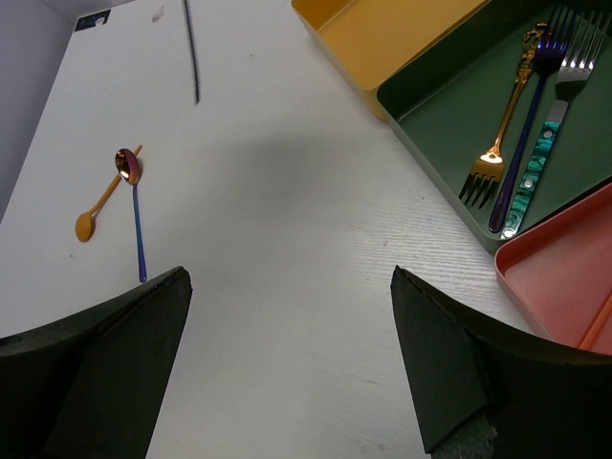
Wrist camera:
what sideways move puts the gripper in line with the dark green tray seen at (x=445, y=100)? Answer: right by 14.5 cm
How much more must the gripper move forward for its fingers to be level with the gold fork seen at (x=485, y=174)? Answer: approx. 17.4 cm
Which way must you shift to be aligned with the gold fork: left or right? Answer: right
